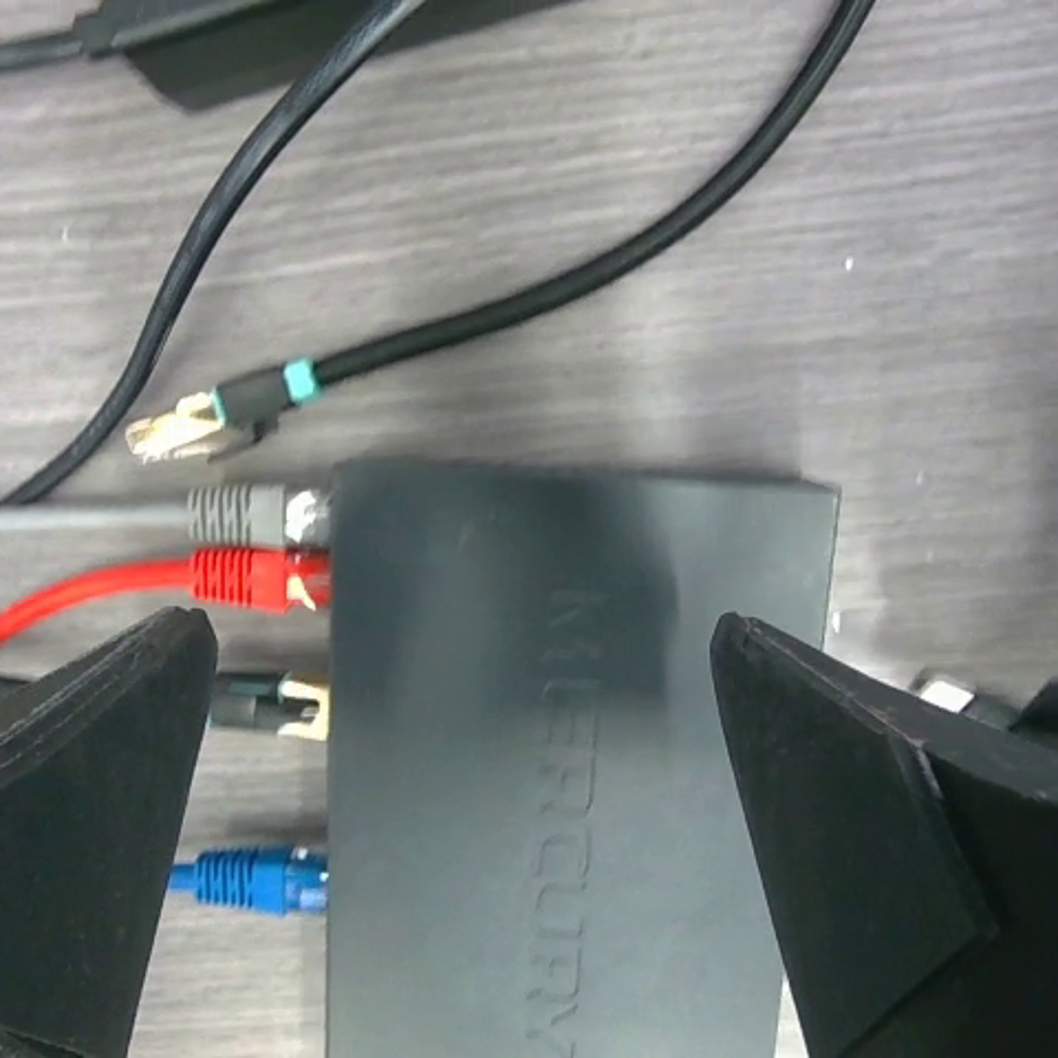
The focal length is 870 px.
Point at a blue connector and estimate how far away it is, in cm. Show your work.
Pixel: (252, 880)
Edge pixels: (247, 849), (247, 909)
Span in the image = 909 - 849 = 60 px
True span ≈ 1.3 cm
Depth = focal length × true span / span in the image = 870 × 1.3 / 60 = 18.9 cm
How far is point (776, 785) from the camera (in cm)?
12.1
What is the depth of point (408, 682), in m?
0.175
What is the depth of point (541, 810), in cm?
17.9
